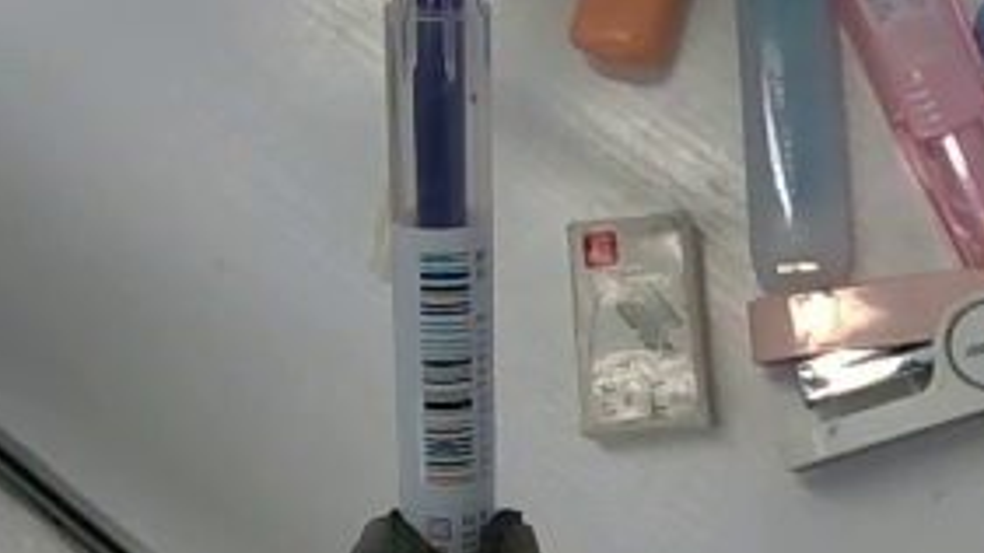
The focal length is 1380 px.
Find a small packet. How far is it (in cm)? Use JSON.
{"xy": [635, 271], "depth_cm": 33.8}
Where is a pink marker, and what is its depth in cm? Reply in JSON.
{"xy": [901, 8], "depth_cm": 32.6}
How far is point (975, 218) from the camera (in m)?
0.322
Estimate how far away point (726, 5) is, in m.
0.350
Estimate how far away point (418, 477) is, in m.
0.139
